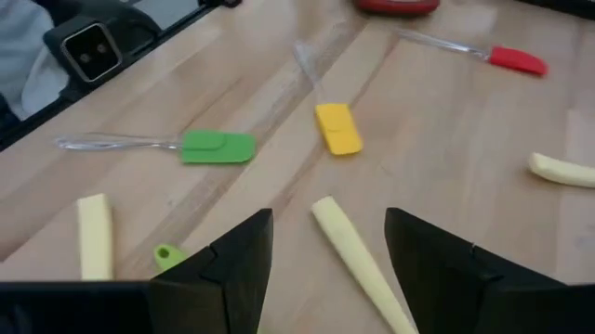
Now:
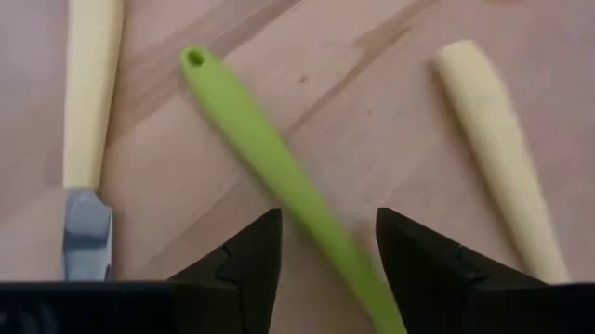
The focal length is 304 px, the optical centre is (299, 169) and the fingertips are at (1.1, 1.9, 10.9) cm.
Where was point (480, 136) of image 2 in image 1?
[346, 257]
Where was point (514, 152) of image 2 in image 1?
[367, 264]
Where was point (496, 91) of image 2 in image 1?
[350, 229]
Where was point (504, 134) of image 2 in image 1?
[359, 254]
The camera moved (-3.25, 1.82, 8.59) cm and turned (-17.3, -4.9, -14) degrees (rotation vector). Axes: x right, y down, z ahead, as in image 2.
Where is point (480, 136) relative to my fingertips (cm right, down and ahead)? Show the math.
Same point in image 1: (346, 257)
Lens distortion: small
Without the rotation = (346, 257) rotated by (17.3, 4.9, 14) degrees = (359, 176)
Disparity in x = 359 - 480 = -121 px
Pixels from centre = 359 - 299 = 60 px
Depth = (focal length * move right - pixels from centre * move ahead) / disparity = (304 * (-3.25) - 60 * 8.59) / (-121) = (-988 - 515.4) / (-121) = -1503.4 / (-121) = 12.4 cm
Right of the camera = (x - centre x) * depth / focal length = (480 - 299) * 12.4 / 304 = 7.4 cm
Down from the camera = (y - centre y) * depth / focal length = (136 - 169) * 12.4 / 304 = -1.3 cm
Offset = (right, down, depth) - fingertips = (7.4, -1.3, 12.4) - (1.1, 1.9, 10.9) = (6.3, -3.2, 1.5) cm
Between the fingers? no
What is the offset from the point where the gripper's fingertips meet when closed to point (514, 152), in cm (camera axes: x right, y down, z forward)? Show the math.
Same point in image 1: (367, 264)
Lens distortion: small
Without the rotation = (367, 264) rotated by (17.3, 4.9, 14) degrees = (377, 187)
Disparity in x = 377 - 514 = -137 px
Pixels from centre = 377 - 299 = 78 px
Depth = (focal length * move right - pixels from centre * move ahead) / disparity = (304 * (-3.25) - 78 * 8.59) / (-137) = (-988 - 670.02) / (-137) = -1658.02 / (-137) = 12.1 cm
Right of the camera = (x - centre x) * depth / focal length = (514 - 299) * 12.1 / 304 = 8.6 cm
Down from the camera = (y - centre y) * depth / focal length = (152 - 169) * 12.1 / 304 = -0.7 cm
Offset = (right, down, depth) - fingertips = (8.6, -0.7, 12.1) - (1.1, 1.9, 10.9) = (7.5, -2.6, 1.2) cm
Between the fingers? no
